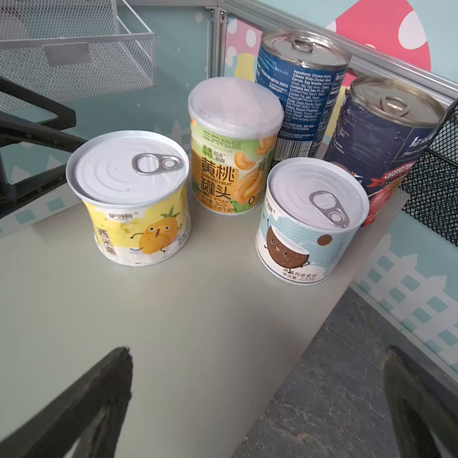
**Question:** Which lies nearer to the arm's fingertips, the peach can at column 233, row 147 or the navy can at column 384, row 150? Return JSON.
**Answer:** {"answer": "peach can"}

